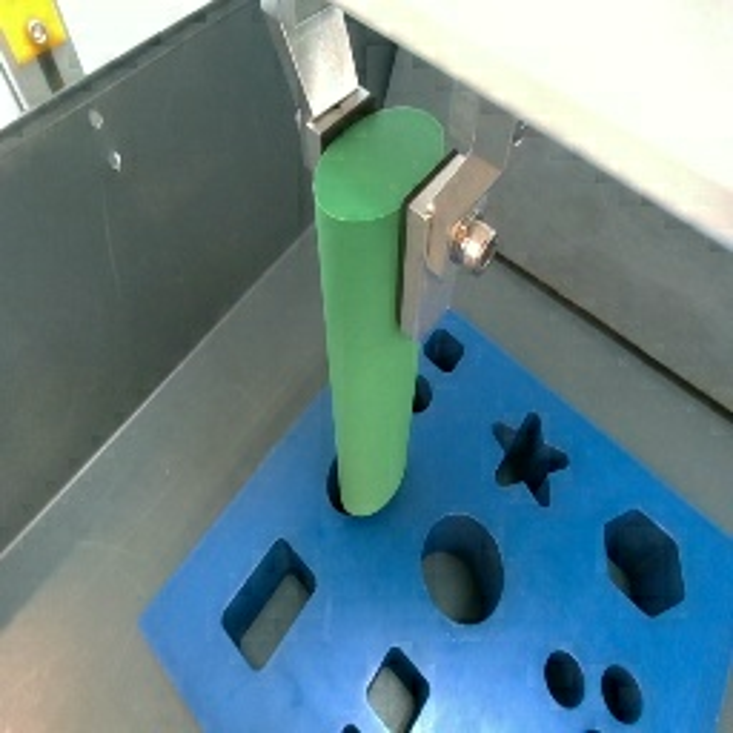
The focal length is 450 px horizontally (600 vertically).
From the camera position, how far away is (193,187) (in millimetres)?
310

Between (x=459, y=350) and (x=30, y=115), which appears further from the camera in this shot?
(x=459, y=350)

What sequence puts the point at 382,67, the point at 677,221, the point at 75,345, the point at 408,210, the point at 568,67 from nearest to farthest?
the point at 568,67
the point at 408,210
the point at 75,345
the point at 677,221
the point at 382,67

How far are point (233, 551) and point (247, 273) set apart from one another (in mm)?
191

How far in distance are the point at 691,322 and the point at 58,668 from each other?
454 mm

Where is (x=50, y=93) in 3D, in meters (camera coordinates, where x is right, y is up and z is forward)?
(-0.193, 0.129, 0.278)

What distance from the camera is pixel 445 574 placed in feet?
0.899

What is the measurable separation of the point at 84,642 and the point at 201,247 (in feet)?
0.670

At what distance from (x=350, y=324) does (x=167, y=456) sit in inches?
8.80

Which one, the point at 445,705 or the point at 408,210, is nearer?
the point at 408,210

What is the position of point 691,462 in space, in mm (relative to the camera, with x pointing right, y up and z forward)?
(238, -52, 316)

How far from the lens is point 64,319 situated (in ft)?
0.877

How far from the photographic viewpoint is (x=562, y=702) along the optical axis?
217mm

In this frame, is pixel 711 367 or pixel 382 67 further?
pixel 382 67

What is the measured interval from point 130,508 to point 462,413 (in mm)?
219

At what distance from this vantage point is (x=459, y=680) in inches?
8.19

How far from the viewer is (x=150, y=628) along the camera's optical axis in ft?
0.703

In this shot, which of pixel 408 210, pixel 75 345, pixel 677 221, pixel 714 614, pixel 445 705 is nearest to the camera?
pixel 408 210

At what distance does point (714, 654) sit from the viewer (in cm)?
21.6

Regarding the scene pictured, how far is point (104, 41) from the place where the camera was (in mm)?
292

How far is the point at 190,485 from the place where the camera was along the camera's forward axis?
299mm

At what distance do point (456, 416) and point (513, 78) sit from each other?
206 millimetres

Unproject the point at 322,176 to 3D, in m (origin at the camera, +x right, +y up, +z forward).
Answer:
(-0.010, 0.038, 0.118)
